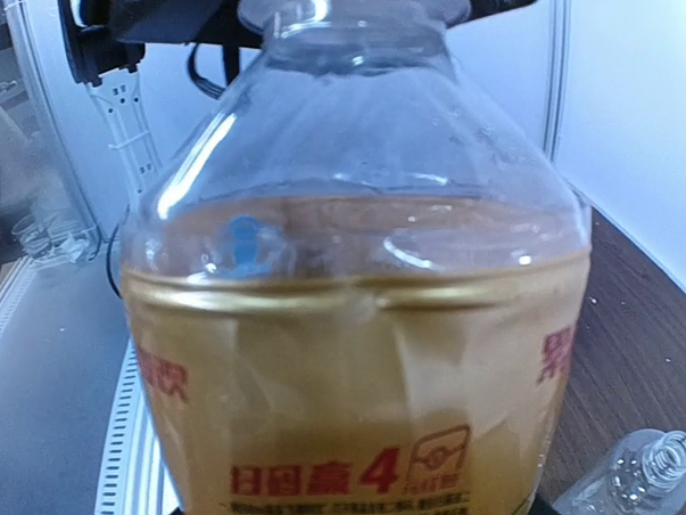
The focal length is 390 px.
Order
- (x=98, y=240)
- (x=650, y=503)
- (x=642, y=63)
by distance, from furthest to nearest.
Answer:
(x=98, y=240) → (x=642, y=63) → (x=650, y=503)

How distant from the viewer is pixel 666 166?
0.455 metres

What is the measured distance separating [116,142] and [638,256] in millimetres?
785

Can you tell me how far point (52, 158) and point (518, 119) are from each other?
952 mm

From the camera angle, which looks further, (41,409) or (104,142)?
(104,142)

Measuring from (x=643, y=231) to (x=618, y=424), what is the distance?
1.276ft

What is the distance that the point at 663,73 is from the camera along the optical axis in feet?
1.335

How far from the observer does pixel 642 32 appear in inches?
16.51

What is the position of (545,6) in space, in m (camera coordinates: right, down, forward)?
(0.403, -0.506, 0.587)

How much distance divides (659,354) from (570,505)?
0.275 m

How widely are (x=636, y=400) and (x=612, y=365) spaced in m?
0.056

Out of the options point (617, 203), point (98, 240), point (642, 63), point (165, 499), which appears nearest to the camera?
point (165, 499)

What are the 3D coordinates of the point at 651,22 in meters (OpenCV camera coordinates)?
(0.486, -0.375, 0.394)

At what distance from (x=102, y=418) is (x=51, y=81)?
57.6cm

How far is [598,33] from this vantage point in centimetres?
51.7

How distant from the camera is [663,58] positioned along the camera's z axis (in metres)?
0.397

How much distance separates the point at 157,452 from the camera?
0.358m

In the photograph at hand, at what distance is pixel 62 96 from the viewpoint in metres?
0.533

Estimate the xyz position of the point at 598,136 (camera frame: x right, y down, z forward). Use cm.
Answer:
(49.0, -23.4, 60.4)

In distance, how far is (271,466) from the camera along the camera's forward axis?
4.7cm

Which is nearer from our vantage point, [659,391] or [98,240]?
[659,391]

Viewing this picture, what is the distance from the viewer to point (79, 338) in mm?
507

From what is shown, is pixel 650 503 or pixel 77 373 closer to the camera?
pixel 650 503
